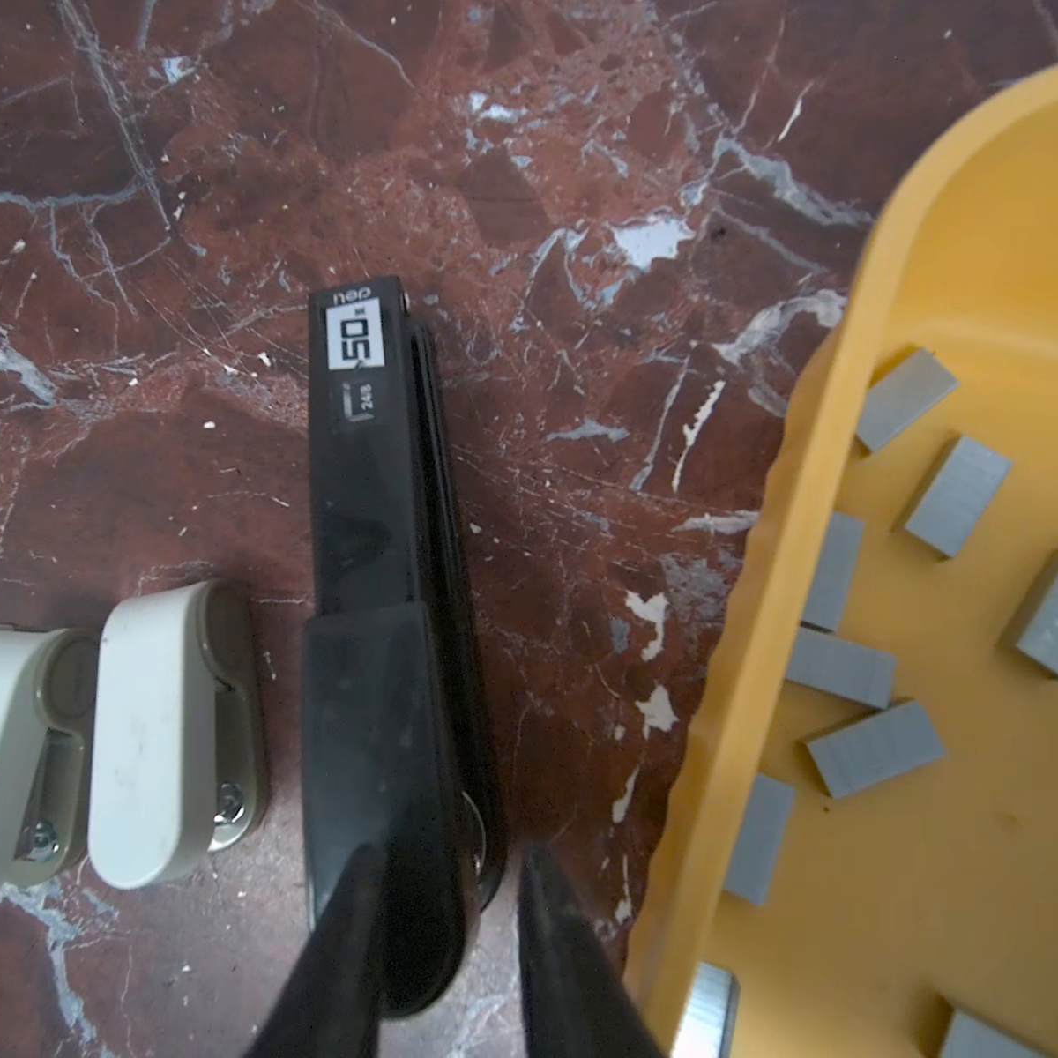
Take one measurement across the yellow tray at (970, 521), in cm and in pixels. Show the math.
True size ~ 17.0 cm
Opposite edges: (970, 115), (970, 1008)
Size in pixels = 1008 - 115 = 893 px
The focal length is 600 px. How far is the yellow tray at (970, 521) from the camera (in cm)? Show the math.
Distance = focal length * true size / size in pixels = 600 * 17.0 / 893 = 11.4 cm
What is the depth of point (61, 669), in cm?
15.9
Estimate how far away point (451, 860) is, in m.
0.099
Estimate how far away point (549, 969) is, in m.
0.068
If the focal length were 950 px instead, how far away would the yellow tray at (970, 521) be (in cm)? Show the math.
Distance = focal length * true size / size in pixels = 950 * 17.0 / 893 = 18.1 cm
